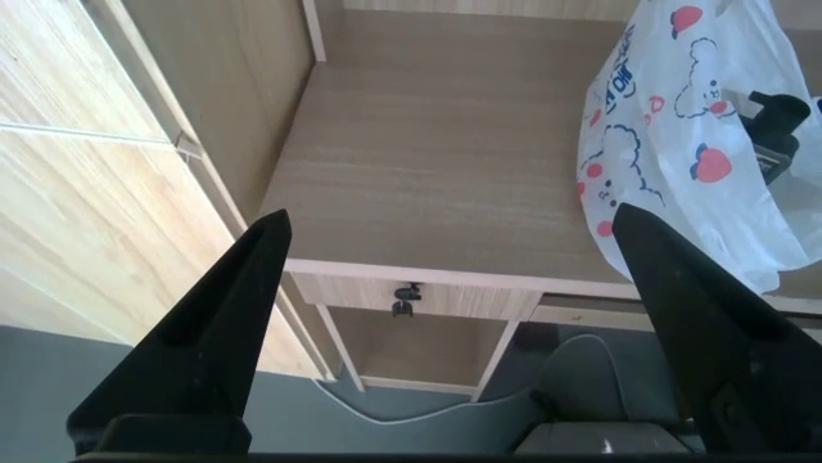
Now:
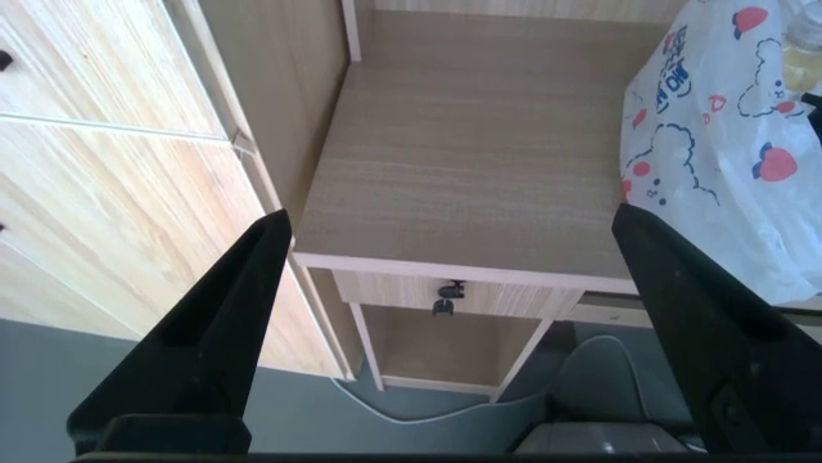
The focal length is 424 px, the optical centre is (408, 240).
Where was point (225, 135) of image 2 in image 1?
[167, 138]
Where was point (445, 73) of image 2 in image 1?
[409, 74]
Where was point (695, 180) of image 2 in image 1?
[642, 181]
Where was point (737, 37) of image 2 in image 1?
[674, 37]
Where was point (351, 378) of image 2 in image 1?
[331, 379]
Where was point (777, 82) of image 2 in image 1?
[712, 82]
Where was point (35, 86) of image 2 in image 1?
out of view
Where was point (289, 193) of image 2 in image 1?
[245, 195]
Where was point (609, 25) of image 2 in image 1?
[577, 24]
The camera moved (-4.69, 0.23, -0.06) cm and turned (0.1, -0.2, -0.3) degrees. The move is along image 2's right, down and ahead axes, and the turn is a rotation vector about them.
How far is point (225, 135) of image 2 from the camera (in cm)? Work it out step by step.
Same point in image 1: (167, 138)
Lens distortion: small
With the camera's turn undone = (167, 138) rotated by (-0.1, 0.2, 0.3) degrees = (170, 138)
Disparity in x = 170 - 225 = -55 px
Pixels from centre = 170 - 408 = -238 px
Depth = (focal length * move right - pixels from centre * move ahead) / disparity = (424 * (-4.69) - (-238) * (-0.06)) / (-55) = (-1988.56 - 14.28) / (-55) = -2002.84 / (-55) = 36.4 cm
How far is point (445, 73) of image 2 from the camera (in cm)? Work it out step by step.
Same point in image 1: (409, 74)
Lens distortion: small
With the camera's turn undone = (409, 74) rotated by (-0.1, 0.2, 0.3) degrees = (411, 75)
Disparity in x = 411 - 445 = -34 px
Pixels from centre = 411 - 408 = 3 px
Depth = (focal length * move right - pixels from centre * move ahead) / disparity = (424 * (-4.69) - 3 * (-0.06)) / (-34) = (-1988.56 - (-0.18)) / (-34) = -1988.38 / (-34) = 58.5 cm
